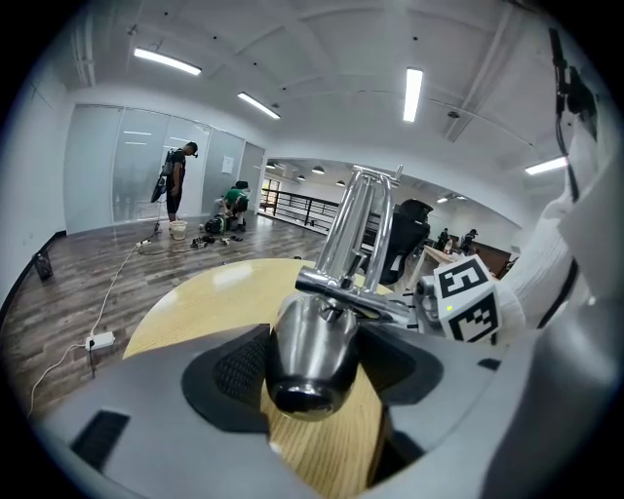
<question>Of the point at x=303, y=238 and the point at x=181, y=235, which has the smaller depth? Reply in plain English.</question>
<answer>Depth-wise, of the point at x=303, y=238 and the point at x=181, y=235, the nearer is the point at x=181, y=235.</answer>
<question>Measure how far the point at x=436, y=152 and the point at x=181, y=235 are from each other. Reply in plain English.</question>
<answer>A string stretched from the point at x=436, y=152 to the point at x=181, y=235 would measure 5.51 metres.</answer>
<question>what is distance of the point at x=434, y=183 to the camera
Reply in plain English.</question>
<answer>From the lens, the point at x=434, y=183 is about 2.73 metres away.</answer>
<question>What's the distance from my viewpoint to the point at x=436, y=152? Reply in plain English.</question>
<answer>From the viewpoint of this photo, the point at x=436, y=152 is 2.51 metres away.</answer>
